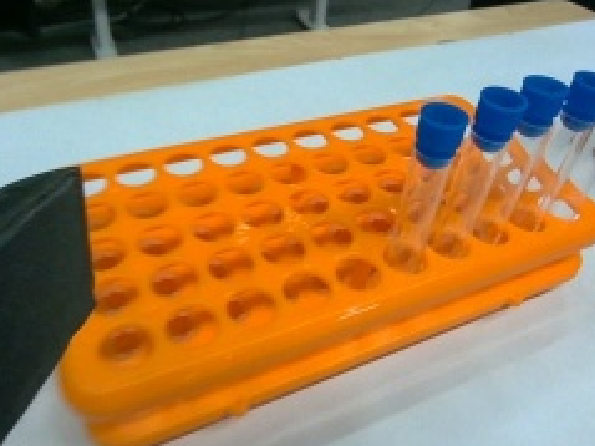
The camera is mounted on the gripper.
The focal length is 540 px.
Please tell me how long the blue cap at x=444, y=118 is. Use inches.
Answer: Maybe 0.9 inches.
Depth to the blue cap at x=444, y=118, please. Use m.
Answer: Depth: 0.178 metres.
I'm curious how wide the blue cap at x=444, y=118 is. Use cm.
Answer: roughly 1.5 centimetres
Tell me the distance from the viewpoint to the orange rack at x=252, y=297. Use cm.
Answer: It's about 20.3 centimetres away.
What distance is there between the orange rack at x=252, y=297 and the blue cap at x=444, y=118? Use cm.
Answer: The distance is about 9.6 centimetres.
